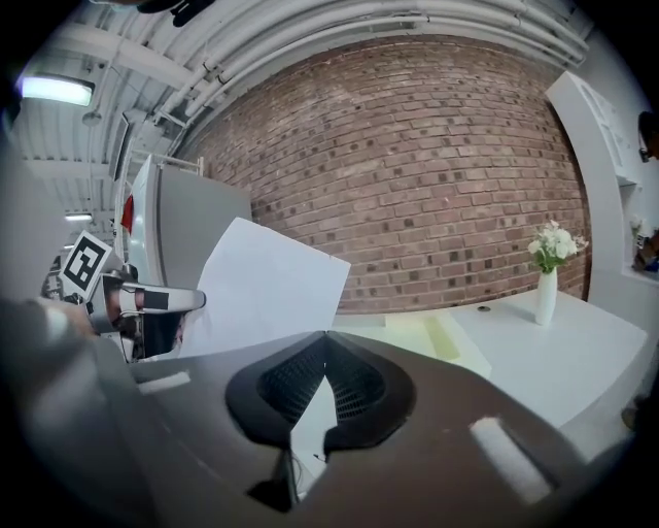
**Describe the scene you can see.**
Your gripper is at the bottom of a wide fisheye view, facing a white surface with a brick wall behind it. A large white sheet is held up at the left by another gripper-like device with a black-and-white marker near it, and some pale yellow-green material lies on the surface. Pipes and lights run along the white ceiling.

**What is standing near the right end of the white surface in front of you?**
A white vase of flowers

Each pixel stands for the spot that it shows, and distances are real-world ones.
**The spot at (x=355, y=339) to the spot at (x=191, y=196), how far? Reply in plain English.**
My estimate is 73.4 cm.

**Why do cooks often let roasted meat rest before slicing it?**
Resting helps the meat hold on to more of its juices when it is cut.

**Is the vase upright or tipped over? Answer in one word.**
Upright

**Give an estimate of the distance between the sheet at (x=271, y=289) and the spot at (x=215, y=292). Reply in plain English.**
It comes to 7.6 cm.

